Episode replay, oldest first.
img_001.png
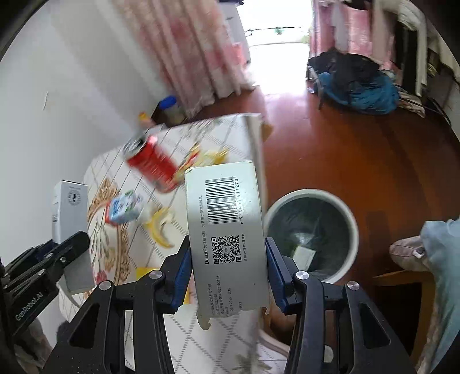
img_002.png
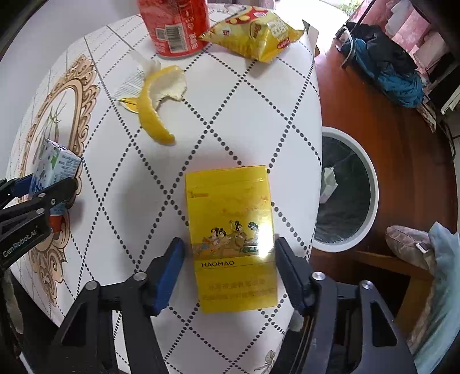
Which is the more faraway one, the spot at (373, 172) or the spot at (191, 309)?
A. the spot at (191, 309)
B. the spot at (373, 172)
B.
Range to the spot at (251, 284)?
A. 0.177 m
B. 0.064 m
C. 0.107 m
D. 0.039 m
C.
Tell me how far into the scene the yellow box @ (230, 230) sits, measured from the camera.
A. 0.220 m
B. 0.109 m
B.
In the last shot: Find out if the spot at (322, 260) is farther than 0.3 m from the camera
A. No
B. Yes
B.
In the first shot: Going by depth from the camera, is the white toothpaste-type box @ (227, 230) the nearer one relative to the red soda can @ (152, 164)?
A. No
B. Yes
B.
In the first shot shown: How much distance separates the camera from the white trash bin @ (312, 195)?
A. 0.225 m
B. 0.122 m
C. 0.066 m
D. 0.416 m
D.
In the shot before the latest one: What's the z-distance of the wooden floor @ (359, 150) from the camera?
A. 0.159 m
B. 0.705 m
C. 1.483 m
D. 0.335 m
B.
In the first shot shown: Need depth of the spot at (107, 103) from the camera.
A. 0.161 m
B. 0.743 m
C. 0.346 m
B.
